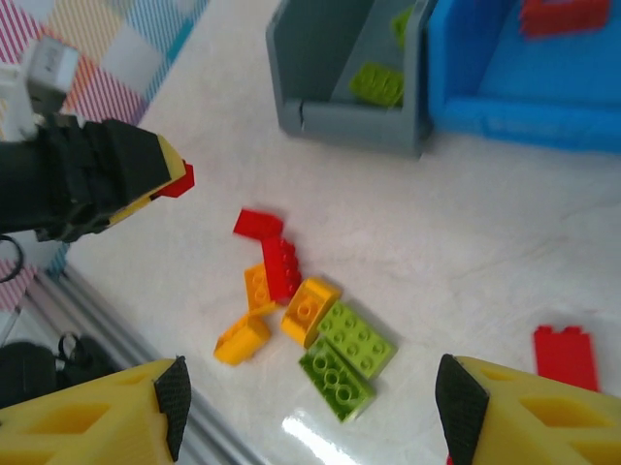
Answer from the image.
### Work out how far the grey bin at (322, 41) is from the red lego at (566, 358). (in mm) Roughly is fine. Format: JSON
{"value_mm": 358}

### how long is the yellow brick at (315, 295)
(in mm) Roughly is fine. Format: JSON
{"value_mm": 59}

### Camera-to-yellow brick at (315, 295) range? (in mm) Roughly is fine. Format: JSON
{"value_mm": 346}

